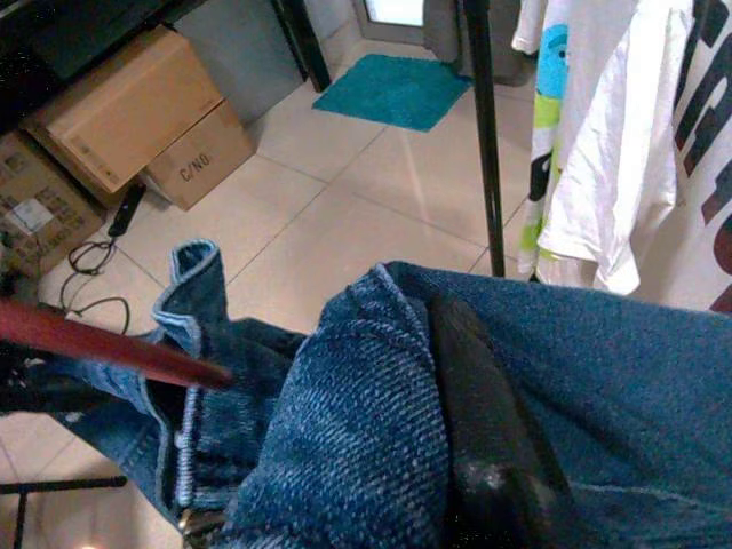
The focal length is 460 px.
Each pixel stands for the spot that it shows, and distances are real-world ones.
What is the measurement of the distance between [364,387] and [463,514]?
19 mm

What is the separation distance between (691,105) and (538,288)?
1.184 ft

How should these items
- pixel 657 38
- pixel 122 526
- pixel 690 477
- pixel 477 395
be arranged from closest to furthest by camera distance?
pixel 477 395
pixel 690 477
pixel 657 38
pixel 122 526

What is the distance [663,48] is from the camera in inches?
11.38

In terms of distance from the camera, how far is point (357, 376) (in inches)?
2.49

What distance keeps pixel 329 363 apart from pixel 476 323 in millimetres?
31

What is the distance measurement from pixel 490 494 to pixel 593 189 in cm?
38.0

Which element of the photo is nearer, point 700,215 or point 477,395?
point 477,395

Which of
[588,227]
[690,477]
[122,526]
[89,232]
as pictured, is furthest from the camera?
[89,232]

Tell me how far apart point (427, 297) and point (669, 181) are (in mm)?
334

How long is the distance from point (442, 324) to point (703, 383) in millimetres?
66

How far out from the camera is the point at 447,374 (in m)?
0.069

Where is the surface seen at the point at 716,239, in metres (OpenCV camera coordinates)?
(0.285, -0.025, 0.374)

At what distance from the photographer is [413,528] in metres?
0.056

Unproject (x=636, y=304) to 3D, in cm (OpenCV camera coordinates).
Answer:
(6.3, 0.8, 10.8)

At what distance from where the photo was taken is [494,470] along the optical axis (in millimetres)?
55

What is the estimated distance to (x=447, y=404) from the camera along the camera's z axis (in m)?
0.065

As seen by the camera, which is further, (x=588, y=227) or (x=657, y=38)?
(x=588, y=227)

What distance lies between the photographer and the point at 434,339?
3.03 inches

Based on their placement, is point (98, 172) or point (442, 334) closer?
point (442, 334)

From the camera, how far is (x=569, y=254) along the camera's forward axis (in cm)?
43.0

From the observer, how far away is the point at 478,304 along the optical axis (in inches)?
4.23

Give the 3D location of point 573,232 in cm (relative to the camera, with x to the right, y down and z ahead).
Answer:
(18.8, -3.4, 41.7)
